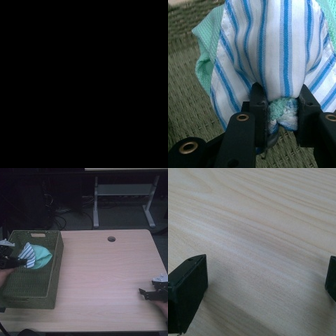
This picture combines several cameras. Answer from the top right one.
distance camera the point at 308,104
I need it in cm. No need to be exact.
8 centimetres
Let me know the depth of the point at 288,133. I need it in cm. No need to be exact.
24 centimetres
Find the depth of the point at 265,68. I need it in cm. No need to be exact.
8 centimetres
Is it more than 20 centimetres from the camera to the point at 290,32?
no
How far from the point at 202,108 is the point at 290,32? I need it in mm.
223 millimetres
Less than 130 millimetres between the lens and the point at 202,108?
no
